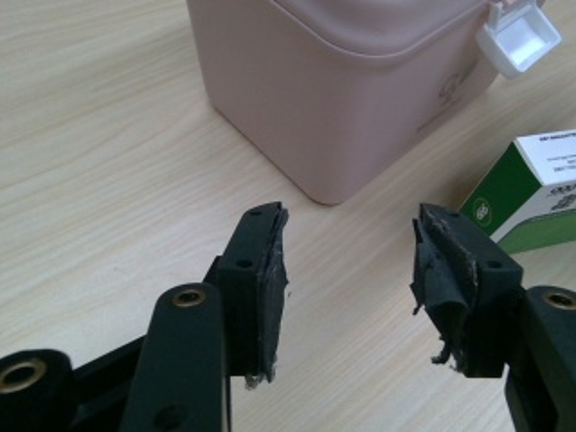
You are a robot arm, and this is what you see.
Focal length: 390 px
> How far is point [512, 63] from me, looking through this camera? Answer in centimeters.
19 cm from the camera.
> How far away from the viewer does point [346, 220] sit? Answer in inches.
Approximately 10 in.
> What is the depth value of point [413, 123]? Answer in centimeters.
It's 24 cm away.
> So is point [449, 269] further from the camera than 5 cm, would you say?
yes
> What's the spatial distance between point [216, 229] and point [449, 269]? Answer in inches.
Around 7 in, point to point.
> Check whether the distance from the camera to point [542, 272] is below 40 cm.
yes
